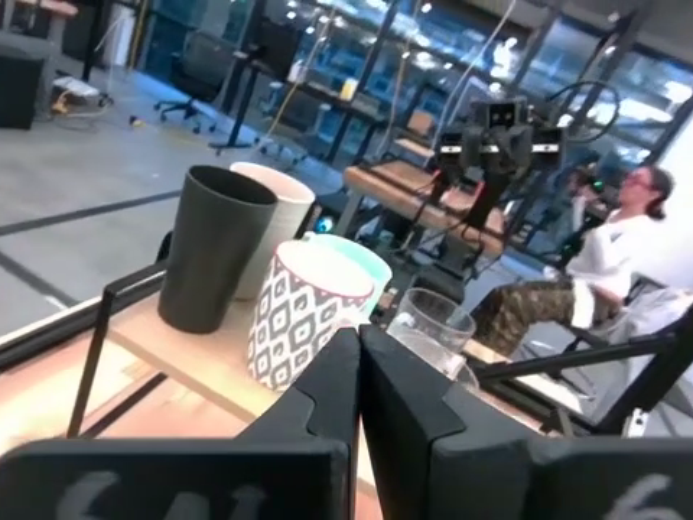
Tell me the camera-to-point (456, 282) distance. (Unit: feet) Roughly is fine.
3
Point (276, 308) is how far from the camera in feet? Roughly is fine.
1
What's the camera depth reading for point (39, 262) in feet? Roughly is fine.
6
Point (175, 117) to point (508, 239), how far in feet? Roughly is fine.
14
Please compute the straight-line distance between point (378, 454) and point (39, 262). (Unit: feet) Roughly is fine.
8
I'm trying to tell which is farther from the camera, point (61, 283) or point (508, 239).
point (508, 239)
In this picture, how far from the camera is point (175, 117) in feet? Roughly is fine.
17
